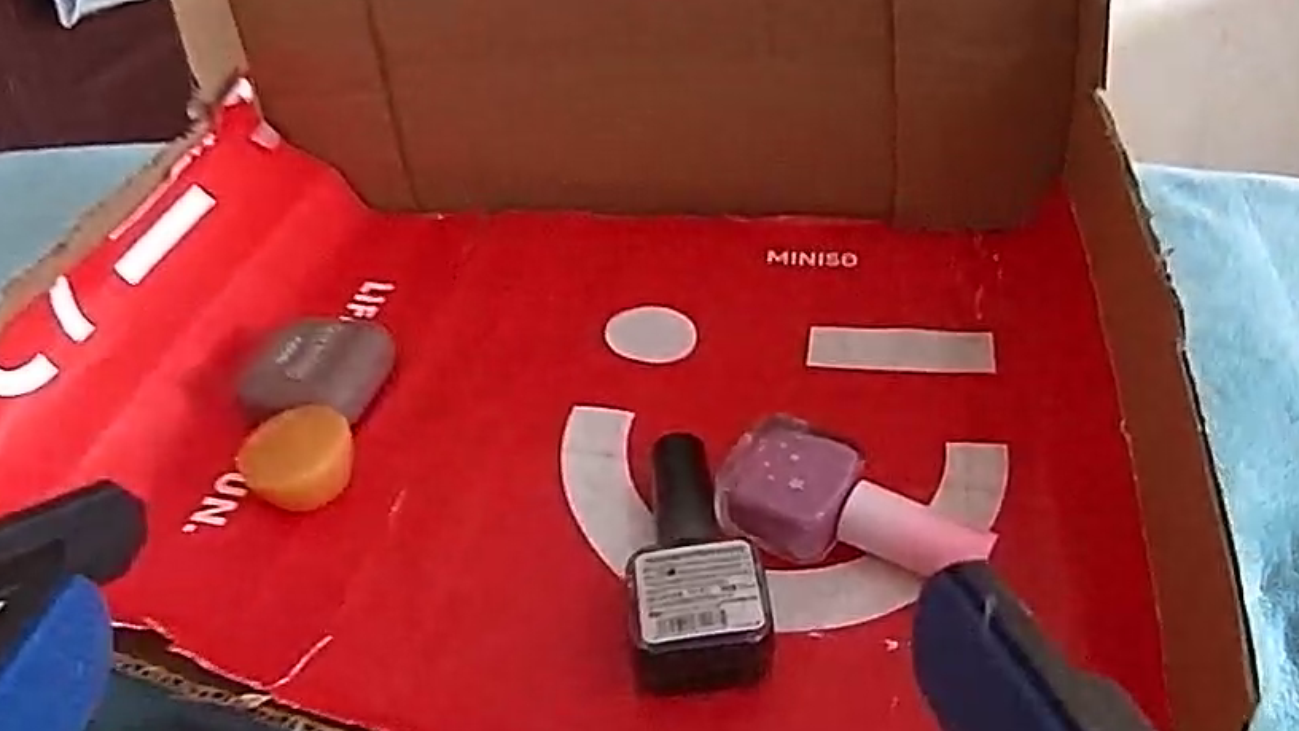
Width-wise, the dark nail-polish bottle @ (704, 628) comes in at 1.3 inches.
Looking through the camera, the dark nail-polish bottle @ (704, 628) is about 8.4 inches away.
